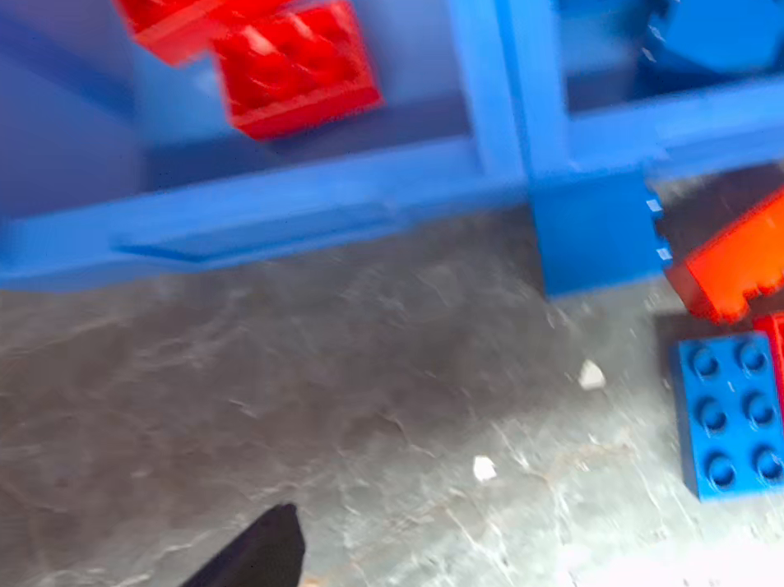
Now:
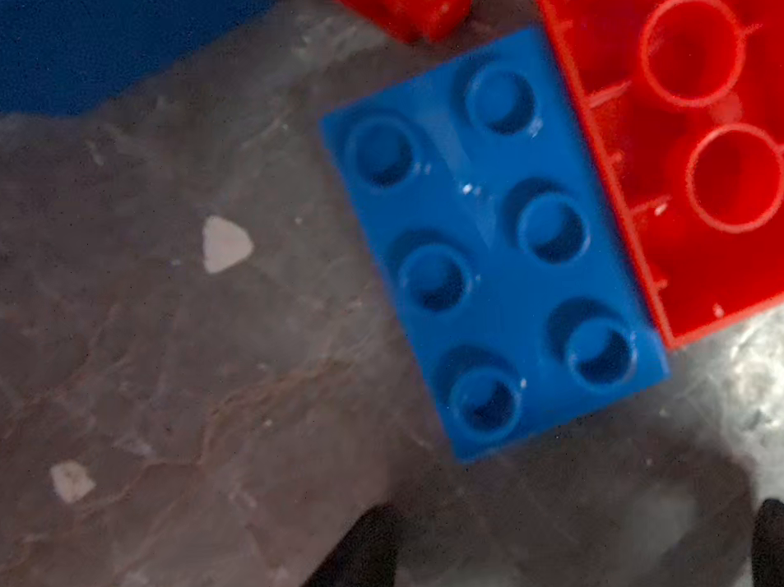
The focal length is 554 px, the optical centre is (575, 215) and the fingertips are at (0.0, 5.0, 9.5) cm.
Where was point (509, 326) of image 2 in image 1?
[737, 447]
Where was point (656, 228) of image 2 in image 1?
out of view
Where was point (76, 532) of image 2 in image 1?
[476, 496]
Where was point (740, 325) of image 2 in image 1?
out of view
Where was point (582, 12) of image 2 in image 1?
[775, 330]
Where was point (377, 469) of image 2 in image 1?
[628, 505]
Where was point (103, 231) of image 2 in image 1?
[542, 354]
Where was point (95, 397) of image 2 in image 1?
[509, 428]
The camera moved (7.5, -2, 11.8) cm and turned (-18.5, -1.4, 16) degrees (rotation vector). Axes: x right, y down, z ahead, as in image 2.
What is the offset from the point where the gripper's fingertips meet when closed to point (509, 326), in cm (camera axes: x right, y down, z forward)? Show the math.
Same point in image 1: (737, 447)
Lens distortion: small
With the camera's turn undone = (737, 447) rotated by (18.5, 1.4, -16) degrees = (772, 208)
Parallax in x = 772 - 509 = 263 px
Pixels from centre = 772 - 575 = 197 px
Depth = (focal length · move right - pixels from centre · move ahead) / parallax = (554 · 7.5 - 197 · 11.8) / 263 = (4155 - 2324.6) / 263 = 1830.4 / 263 = 7.0 cm
Right of the camera = (x - centre x) · depth / focal length = (509 - 575) · 7.0 / 554 = -0.8 cm
Down from the camera = (y - centre y) · depth / focal length = (326 - 215) · 7.0 / 554 = 1.4 cm
From the fingertips = (right, down, depth) - fingertips = (-0.8, 1.4, 7.0) - (0.0, 5.0, 9.5) = (-0.8, -3.6, -2.5) cm
Between the fingers? no
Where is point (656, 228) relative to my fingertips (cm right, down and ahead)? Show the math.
Same point in image 1: out of view, so can't triangulate
Depth by eye ≈ 7.8 cm
Right of the camera = (x - centre x) · depth / focal length = (656 - 575) · 7.8 / 554 = 1.1 cm
Down from the camera = (y - centre y) · depth / focal length = (228 - 215) · 7.8 / 554 = 0.2 cm
From the fingertips = (right, down, depth) - fingertips = (1.1, 0.2, 7.8) - (0.0, 5.0, 9.5) = (1.1, -4.8, -1.7) cm
Between the fingers? no
